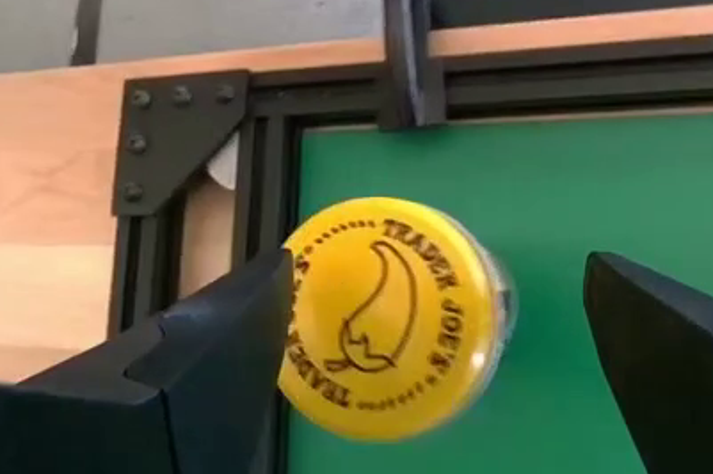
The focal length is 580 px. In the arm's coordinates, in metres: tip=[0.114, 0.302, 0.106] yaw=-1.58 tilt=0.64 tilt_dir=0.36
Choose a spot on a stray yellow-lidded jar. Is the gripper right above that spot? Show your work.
Stray yellow-lidded jar: at (384, 320)
Where the gripper would land: (430, 282)
Error right in the image ≈ -0.009 m
Error up in the image ≈ -0.007 m
Image right, in the arm's axes = (cos(yaw), sin(yaw)) = (cos(-1.58), sin(-1.58)) = (-0.009, -1.000)
Image up, in the arm's axes = (-sin(yaw), cos(yaw)) = (1.000, -0.009)
Move = error right × image right + error up × image up = -0.009 × (-0.009, -1.000) + (-0.007) × (1.000, -0.009) = (-0.007, 0.009) m
Target = tip + move = (0.114, 0.302) + (-0.007, 0.009) = (0.107, 0.311) m
Length of the move = √((-0.007)² + 0.009²) = 0.011 m
Lined up (within 0.02 m)? 0.011 < 0.02, so yes
